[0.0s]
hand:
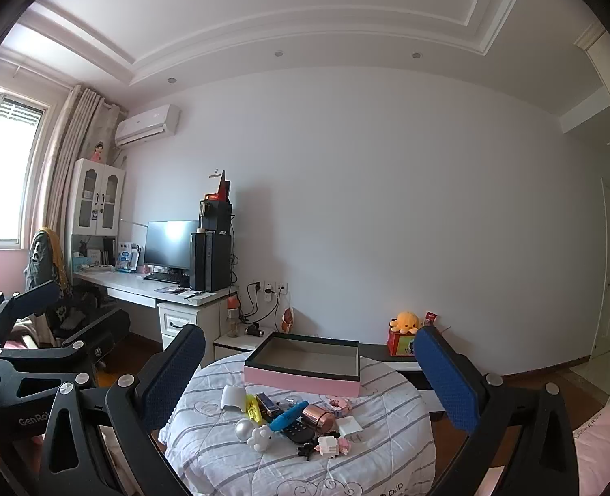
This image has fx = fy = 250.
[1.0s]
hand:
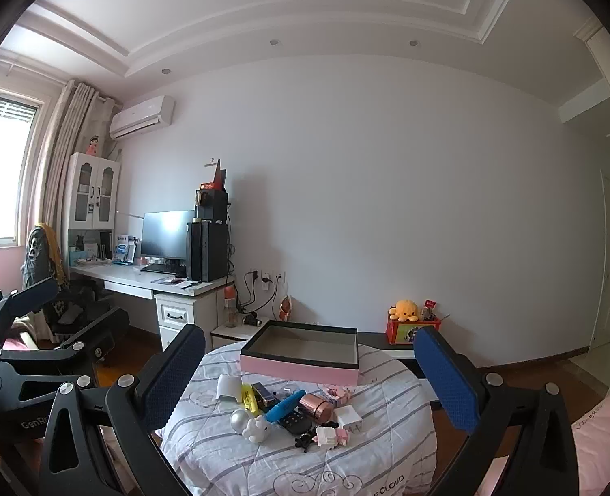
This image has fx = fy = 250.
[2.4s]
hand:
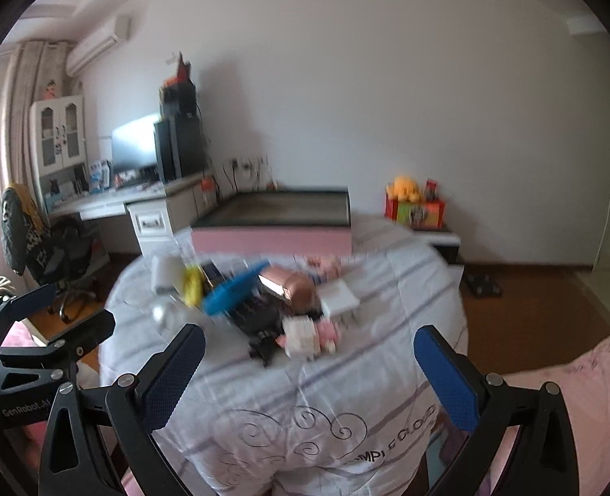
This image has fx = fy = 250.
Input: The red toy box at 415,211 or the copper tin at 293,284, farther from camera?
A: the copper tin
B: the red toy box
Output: B
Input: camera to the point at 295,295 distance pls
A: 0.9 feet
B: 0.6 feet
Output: A
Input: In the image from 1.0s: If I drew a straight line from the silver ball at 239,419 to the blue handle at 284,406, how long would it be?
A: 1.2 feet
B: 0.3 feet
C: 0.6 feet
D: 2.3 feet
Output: B
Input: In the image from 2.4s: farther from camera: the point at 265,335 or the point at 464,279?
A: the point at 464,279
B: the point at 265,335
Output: A
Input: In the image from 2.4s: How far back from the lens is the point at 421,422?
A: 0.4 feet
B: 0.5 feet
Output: B
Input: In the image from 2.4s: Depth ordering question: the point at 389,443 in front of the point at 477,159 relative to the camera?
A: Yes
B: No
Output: A
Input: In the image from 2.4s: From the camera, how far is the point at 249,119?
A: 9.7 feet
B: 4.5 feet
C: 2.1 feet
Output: B
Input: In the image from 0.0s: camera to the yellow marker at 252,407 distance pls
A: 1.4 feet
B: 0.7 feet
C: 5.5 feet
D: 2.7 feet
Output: A
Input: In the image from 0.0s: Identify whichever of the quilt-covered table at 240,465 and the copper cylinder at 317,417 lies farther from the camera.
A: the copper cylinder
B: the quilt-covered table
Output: A
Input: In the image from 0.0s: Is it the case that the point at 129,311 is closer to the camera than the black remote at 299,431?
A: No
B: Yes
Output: A
